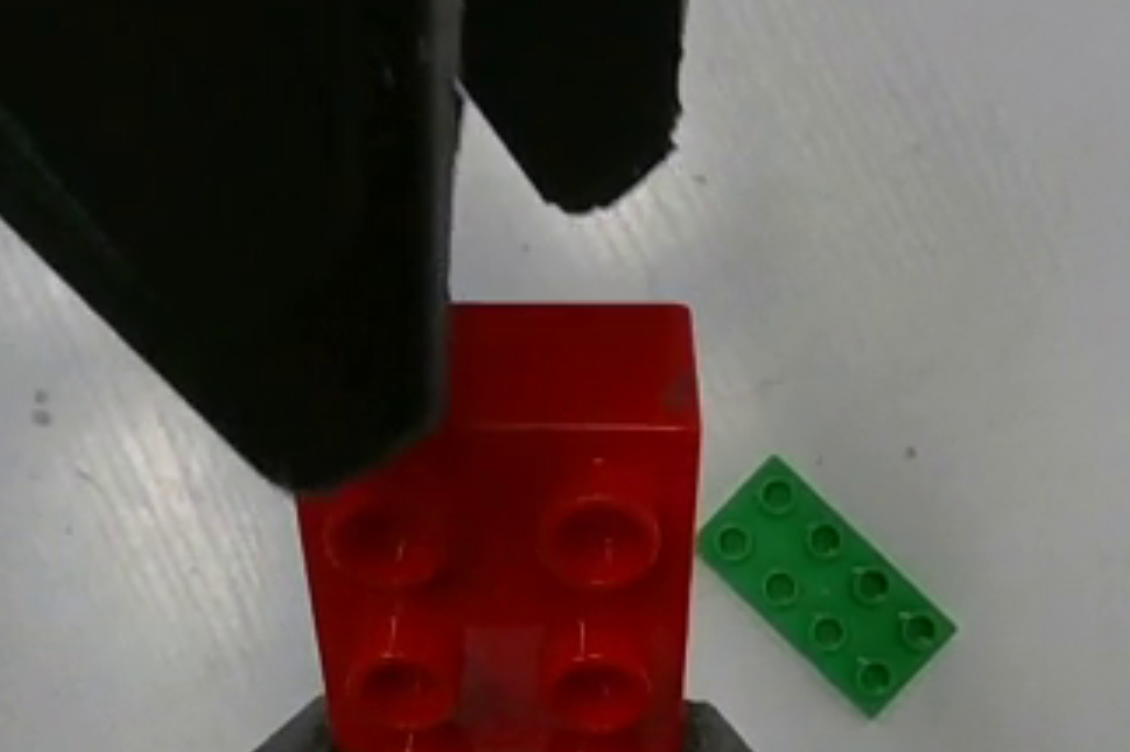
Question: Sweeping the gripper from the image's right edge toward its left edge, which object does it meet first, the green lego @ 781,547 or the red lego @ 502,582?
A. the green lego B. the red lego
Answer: A

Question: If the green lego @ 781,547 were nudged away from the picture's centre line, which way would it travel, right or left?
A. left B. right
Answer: B

